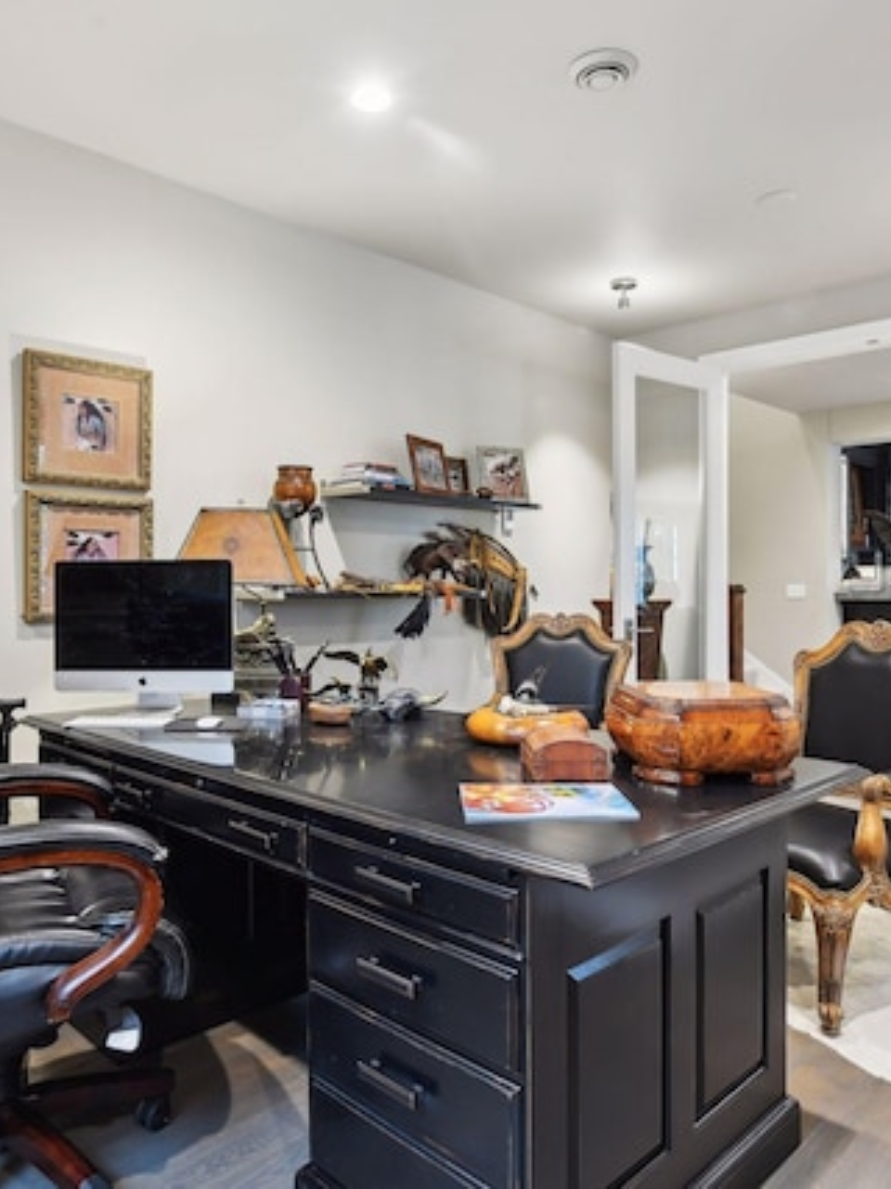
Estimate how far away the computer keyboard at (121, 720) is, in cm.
255.2
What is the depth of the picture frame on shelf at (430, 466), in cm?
440.2
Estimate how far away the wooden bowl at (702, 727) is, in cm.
168.5
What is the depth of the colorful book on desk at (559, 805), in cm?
151.2
